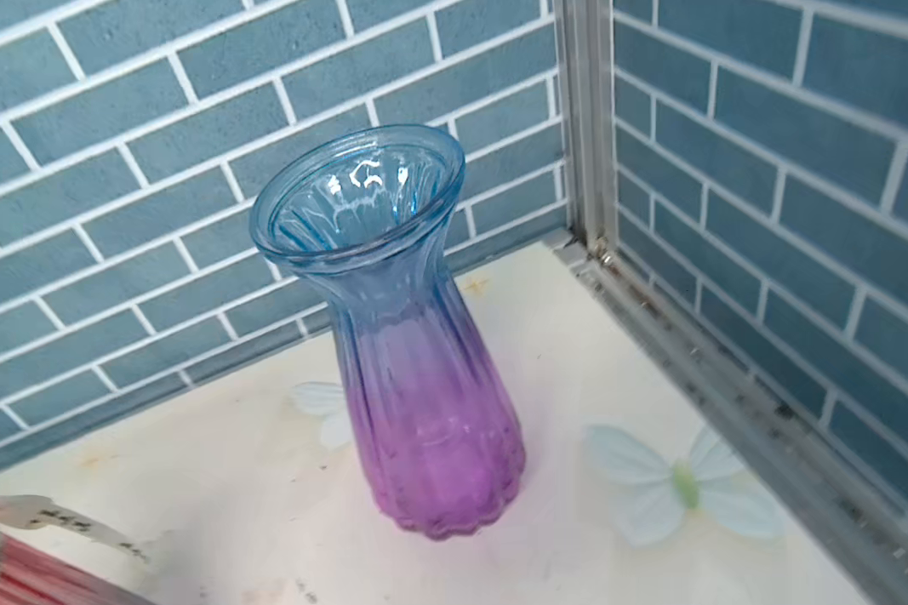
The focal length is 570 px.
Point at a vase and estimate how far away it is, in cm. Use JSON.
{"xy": [349, 218], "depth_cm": 30.5}
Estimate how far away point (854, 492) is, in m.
0.341
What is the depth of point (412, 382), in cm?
31.0
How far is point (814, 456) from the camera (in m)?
0.363
